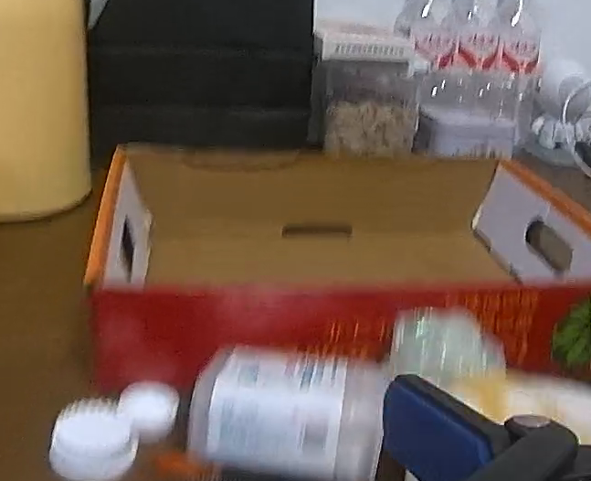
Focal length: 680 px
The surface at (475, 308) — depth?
13.9 inches
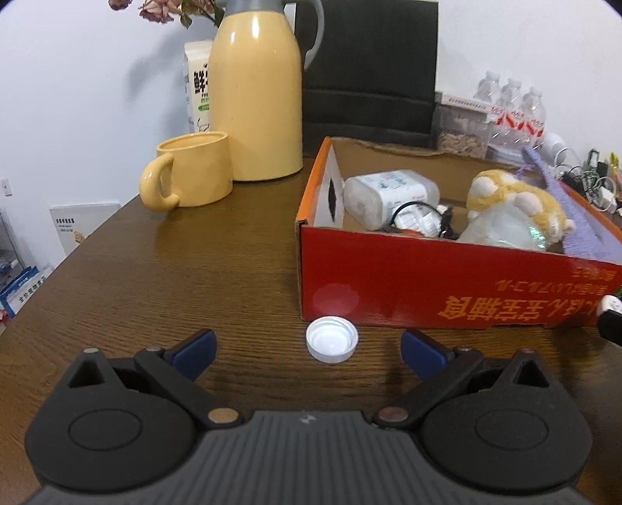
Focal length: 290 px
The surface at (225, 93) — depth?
12.9 inches
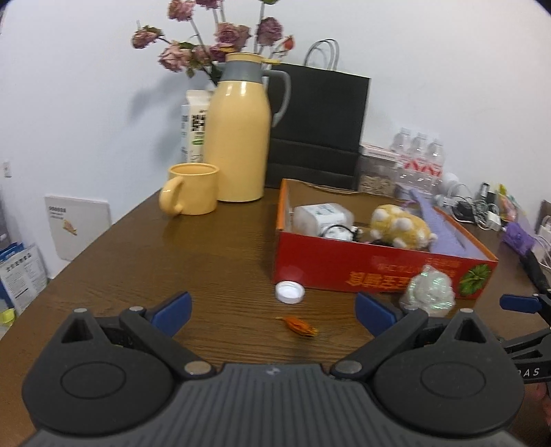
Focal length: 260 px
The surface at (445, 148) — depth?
26.9 inches
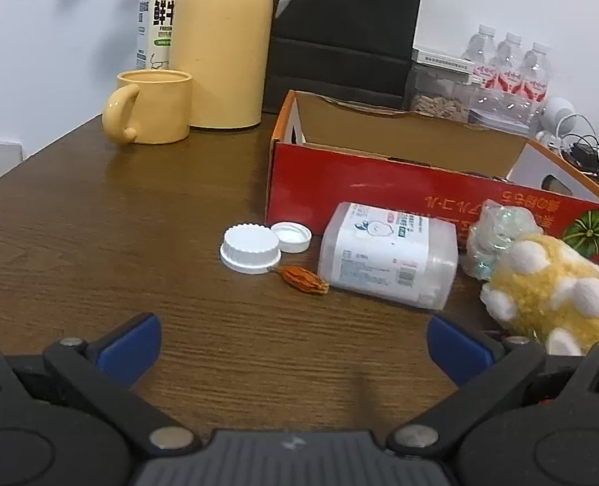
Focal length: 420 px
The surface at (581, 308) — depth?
6.3 inches
